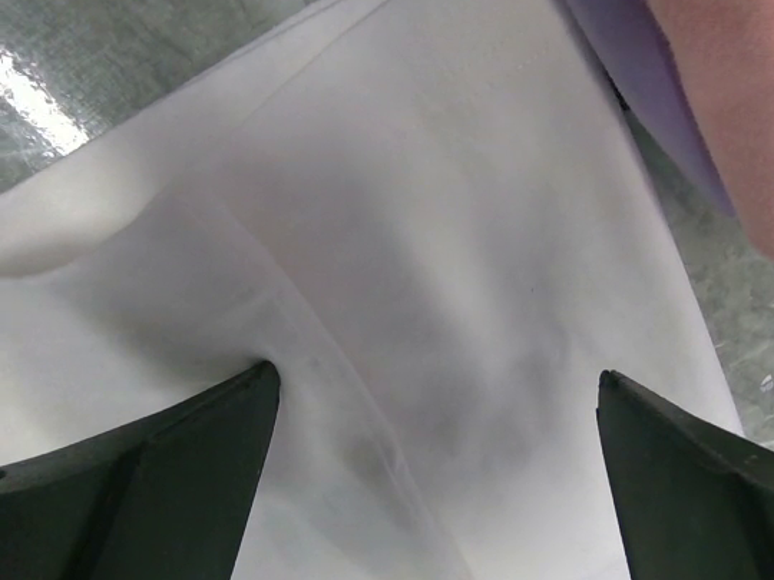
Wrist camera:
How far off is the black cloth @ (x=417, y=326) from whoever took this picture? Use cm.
not in the image

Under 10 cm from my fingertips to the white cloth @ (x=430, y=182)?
yes

